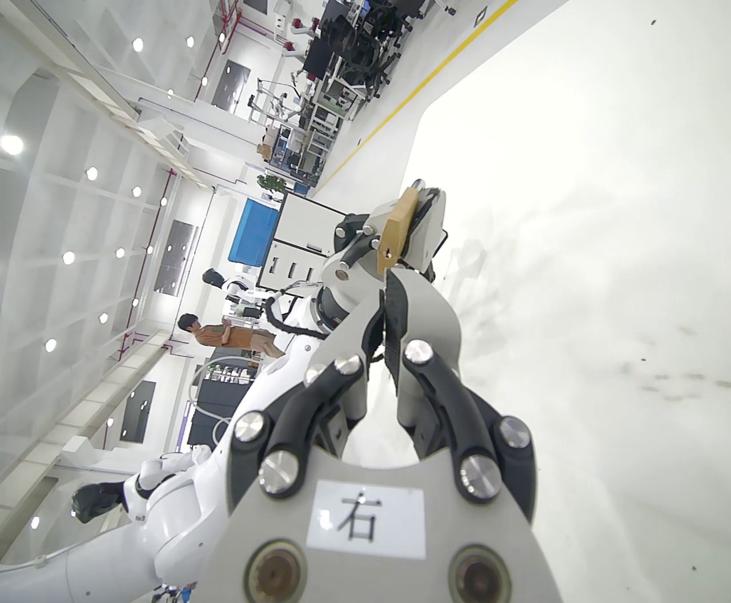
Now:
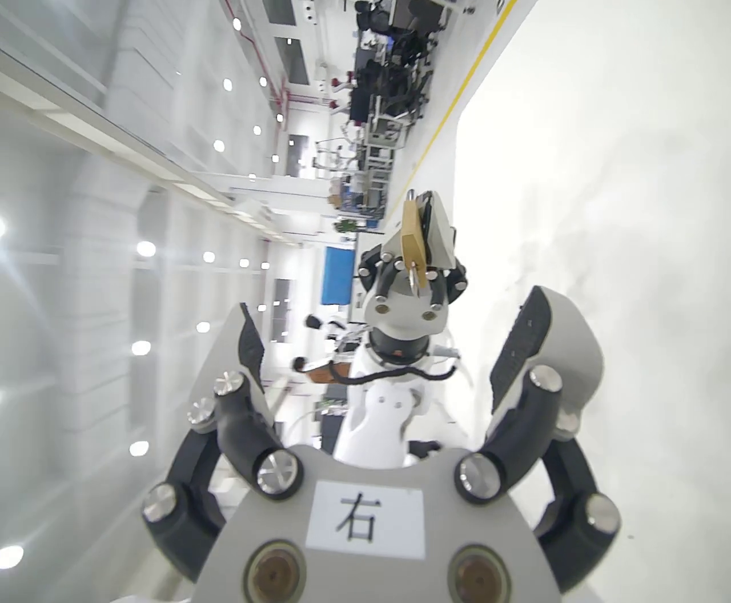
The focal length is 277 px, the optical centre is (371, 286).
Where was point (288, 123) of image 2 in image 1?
[230, 47]
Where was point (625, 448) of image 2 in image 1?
hidden
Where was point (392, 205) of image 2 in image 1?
[327, 175]
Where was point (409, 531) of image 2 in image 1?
on the gripper
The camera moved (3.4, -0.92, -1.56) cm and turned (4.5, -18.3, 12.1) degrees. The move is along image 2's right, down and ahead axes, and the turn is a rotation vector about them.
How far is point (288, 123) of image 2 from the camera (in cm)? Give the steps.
Match in image 1: (230, 47)
Lens distortion: too large to triangulate
Depth ≈ 678.0 cm
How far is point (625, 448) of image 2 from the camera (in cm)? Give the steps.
Match in image 1: hidden, so can't triangulate
Depth ≈ 21.0 cm
